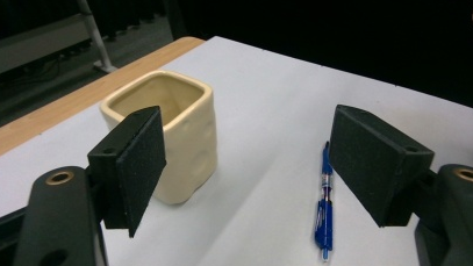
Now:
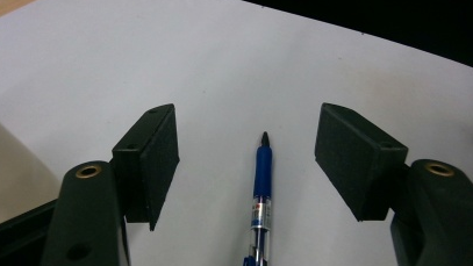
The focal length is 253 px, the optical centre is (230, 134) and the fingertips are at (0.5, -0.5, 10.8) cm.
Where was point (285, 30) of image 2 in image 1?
[338, 82]
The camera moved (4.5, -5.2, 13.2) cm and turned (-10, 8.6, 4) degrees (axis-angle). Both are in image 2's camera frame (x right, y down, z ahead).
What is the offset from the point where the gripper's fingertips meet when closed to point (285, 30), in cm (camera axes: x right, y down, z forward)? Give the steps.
In image 1: (338, 82)
Lens distortion: small
Without the rotation = (338, 82) rotated by (10, -8.6, -4) degrees = (295, 31)
Shift in x = 295 - 285 = 10 px
Pixels from centre = 295 - 230 = 65 px
Depth = (focal length · move right - pixels from centre · move ahead) / shift = (253 · 4.5 - 65 · 13.2) / 10 = (1138.5 - 858) / 10 = 280.5 / 10 = 28.1 cm
Right of the camera = (x - centre x) · depth / focal length = (285 - 230) · 28.1 / 253 = 6.1 cm
Down from the camera = (y - centre y) · depth / focal length = (30 - 134) · 28.1 / 253 = -11.6 cm
Offset = (right, down, depth) - fingertips = (6.1, -11.6, 28.1) - (0.5, -0.5, 10.8) = (5.6, -11.1, 17.3) cm
Between the fingers? no
